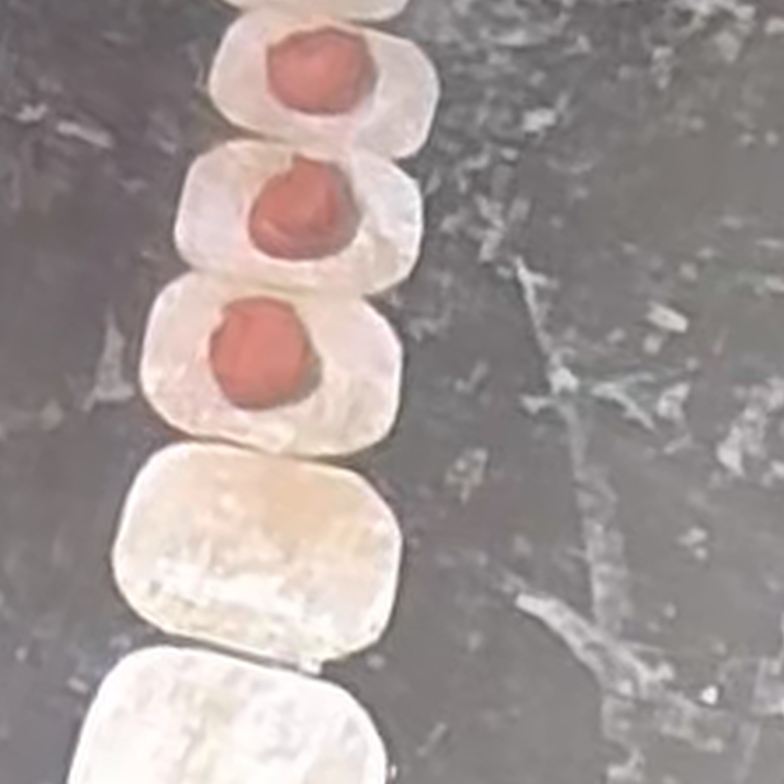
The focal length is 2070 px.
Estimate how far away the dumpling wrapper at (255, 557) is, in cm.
62.9
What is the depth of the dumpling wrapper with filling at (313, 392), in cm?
68.3
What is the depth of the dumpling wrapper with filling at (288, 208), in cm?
73.2
